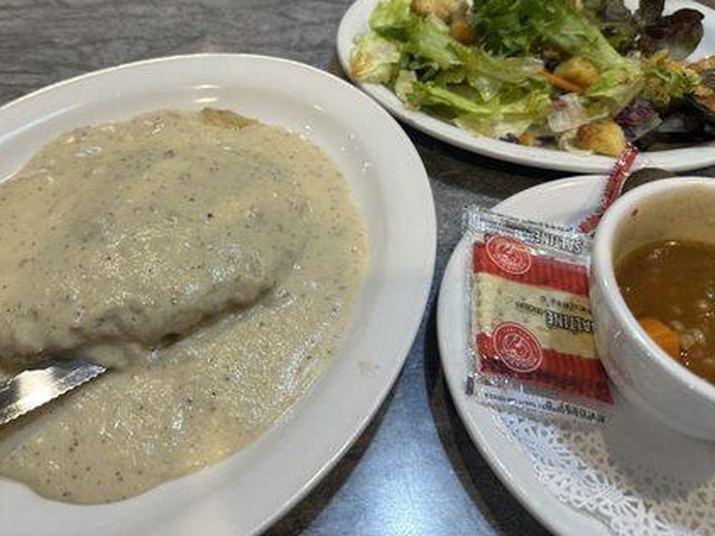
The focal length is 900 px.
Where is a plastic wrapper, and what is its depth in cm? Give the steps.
Location: (533, 318)
Opposite edges: (504, 215), (558, 415)
Size in pixels = sqrt((558 - 504)^2 + (415 - 215)^2) = 207 px
Real size: about 7.6 cm
Distance = focal length * real size / size in pixels = 900 * 7.6 / 207 = 33.0 cm
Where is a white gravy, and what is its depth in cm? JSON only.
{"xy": [124, 300], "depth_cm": 32.4}
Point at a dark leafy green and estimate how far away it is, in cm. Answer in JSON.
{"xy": [534, 17], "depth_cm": 44.5}
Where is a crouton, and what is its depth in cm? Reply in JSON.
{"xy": [438, 2], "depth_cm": 46.8}
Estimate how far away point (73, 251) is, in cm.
33.6
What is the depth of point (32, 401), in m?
0.314
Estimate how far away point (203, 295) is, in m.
0.332
